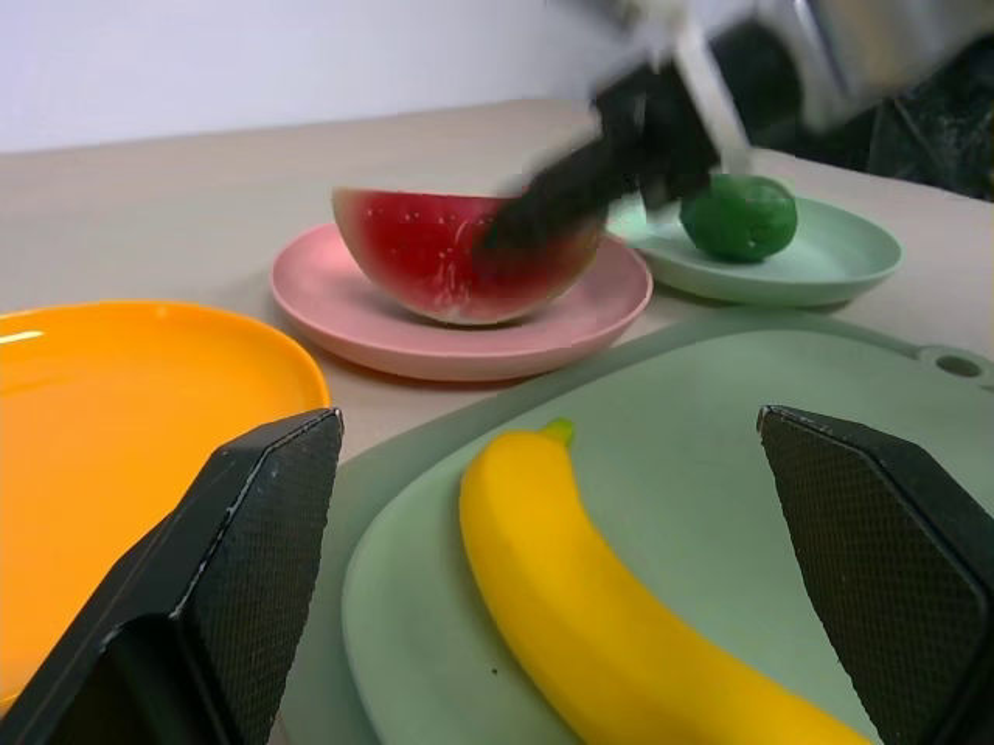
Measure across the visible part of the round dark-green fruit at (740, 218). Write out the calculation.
Real size: about 7.1 cm
Endpoints: (679, 218), (797, 218)
Size in the image = 797 - 679 = 118 px
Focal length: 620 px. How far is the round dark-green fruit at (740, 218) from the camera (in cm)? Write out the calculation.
Distance from the camera = focal length * real size / size in the image = 620 * 7.1 / 118 = 37.3 cm
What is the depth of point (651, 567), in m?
0.193
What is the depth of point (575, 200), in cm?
24.9
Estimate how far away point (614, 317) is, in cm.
30.4
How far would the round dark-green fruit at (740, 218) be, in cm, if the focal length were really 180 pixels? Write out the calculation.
Distance from the camera = focal length * real size / size in the image = 180 * 7.1 / 118 = 10.8 cm
